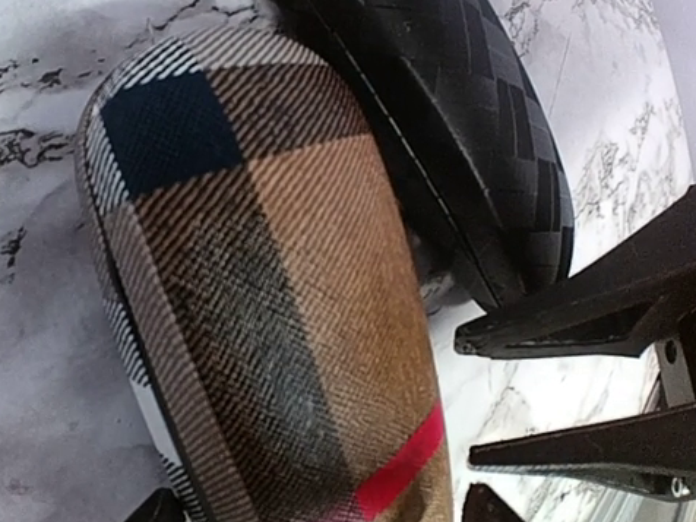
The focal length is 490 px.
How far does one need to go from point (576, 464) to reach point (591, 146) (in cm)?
21.8

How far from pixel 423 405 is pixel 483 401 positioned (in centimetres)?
9.6

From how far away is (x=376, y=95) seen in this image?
11.4 cm

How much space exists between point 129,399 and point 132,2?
9.0 centimetres

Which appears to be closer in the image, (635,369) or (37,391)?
(37,391)

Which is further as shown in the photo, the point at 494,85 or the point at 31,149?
the point at 494,85

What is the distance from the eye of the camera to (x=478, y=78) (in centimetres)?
11.6

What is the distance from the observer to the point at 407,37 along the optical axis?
4.10 inches

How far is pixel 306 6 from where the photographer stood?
4.12 inches

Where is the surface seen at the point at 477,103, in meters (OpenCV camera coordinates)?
(0.033, -0.039, 0.117)

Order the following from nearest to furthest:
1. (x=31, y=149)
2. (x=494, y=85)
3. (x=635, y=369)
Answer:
(x=31, y=149) < (x=494, y=85) < (x=635, y=369)

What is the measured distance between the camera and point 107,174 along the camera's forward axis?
6.3 centimetres

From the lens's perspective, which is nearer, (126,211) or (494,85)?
(126,211)

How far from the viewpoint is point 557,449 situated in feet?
0.323

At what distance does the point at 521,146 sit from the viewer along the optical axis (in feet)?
0.423

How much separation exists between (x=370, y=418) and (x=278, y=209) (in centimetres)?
4.0

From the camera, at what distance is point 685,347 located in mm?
128

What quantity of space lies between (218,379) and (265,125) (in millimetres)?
39

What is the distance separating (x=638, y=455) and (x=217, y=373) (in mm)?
88

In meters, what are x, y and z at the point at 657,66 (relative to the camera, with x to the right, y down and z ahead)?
(0.318, -0.195, 0.410)

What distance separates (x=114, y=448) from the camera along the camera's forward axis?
94 millimetres

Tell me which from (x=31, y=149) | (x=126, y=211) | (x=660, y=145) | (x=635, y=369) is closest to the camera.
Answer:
(x=126, y=211)

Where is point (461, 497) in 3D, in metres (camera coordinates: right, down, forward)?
(0.045, 0.093, 0.176)
